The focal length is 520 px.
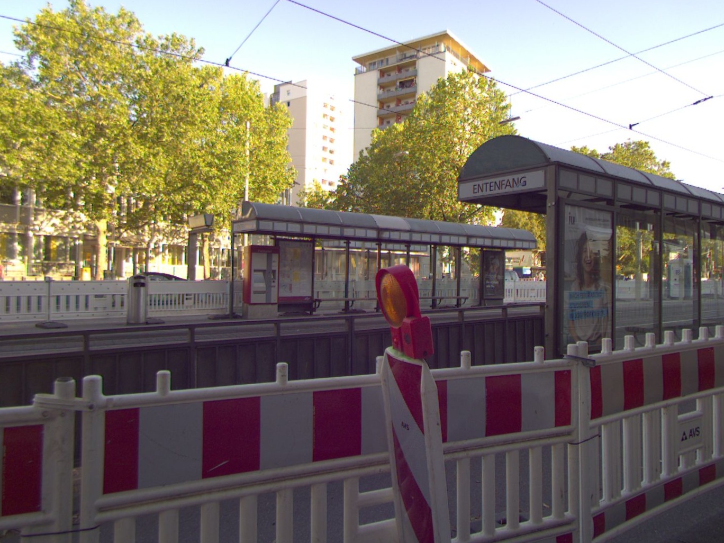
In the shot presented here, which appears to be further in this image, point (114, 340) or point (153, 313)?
point (153, 313)

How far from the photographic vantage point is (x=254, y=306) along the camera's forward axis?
14426 millimetres

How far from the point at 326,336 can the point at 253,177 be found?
108 ft

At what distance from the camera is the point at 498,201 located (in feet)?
27.3

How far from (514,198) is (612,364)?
2.84m

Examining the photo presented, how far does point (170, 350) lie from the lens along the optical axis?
9.18 metres

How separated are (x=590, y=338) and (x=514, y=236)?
528 inches

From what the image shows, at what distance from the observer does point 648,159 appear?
2718 inches

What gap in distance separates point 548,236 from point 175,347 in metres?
6.84

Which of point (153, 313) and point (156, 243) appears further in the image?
point (156, 243)

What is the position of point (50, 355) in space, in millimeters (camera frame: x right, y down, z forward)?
(-5072, 1319, 8493)

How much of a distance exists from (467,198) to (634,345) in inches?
176

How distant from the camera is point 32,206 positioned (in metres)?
37.3

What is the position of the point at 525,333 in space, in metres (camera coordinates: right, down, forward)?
(1.94, 0.71, 6.19)

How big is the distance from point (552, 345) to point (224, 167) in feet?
95.9

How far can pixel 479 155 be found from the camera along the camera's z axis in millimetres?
7264

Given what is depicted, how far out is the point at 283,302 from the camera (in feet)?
51.6

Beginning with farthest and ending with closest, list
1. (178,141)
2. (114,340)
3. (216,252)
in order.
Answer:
(216,252) → (178,141) → (114,340)

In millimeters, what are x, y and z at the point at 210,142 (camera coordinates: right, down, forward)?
(-10702, -8734, 36565)

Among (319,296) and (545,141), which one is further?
(319,296)

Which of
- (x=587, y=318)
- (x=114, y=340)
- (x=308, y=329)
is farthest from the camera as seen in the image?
(x=308, y=329)

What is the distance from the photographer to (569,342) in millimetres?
6572

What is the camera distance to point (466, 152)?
7416 millimetres
